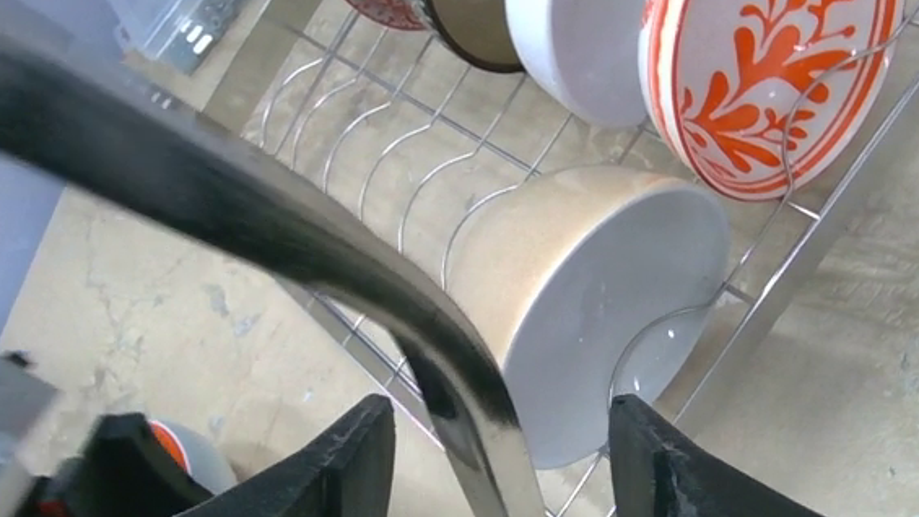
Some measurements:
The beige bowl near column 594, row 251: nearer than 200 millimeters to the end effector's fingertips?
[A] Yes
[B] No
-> [A]
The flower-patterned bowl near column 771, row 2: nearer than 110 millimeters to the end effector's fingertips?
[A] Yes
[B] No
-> [B]
